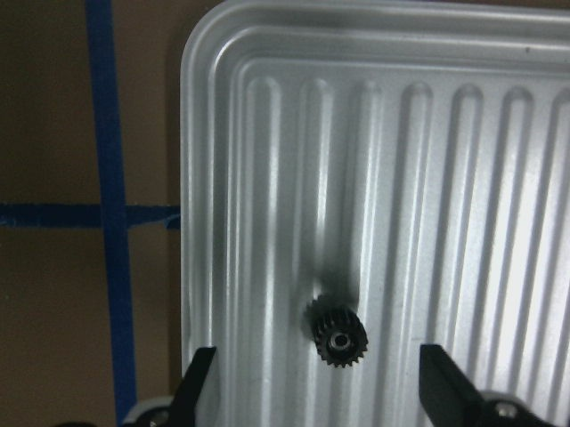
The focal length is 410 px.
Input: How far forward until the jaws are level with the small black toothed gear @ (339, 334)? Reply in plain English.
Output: Depth-wise, along the approach, the small black toothed gear @ (339, 334) lies in front of the fingers by 0.9cm.
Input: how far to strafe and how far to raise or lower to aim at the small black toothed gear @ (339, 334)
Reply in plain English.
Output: Centering the claw on the small black toothed gear @ (339, 334) means moving it 0.9cm to the right and 0.9cm up.
